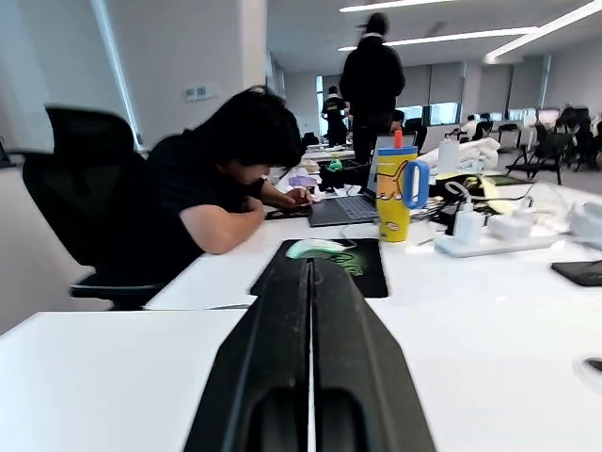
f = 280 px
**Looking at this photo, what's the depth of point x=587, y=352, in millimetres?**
308

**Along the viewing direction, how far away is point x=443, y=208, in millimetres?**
812

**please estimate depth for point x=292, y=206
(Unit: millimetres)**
1035

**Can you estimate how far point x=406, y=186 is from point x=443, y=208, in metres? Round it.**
0.28

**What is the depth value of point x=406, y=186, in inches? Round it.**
24

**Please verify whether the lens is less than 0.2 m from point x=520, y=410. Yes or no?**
no

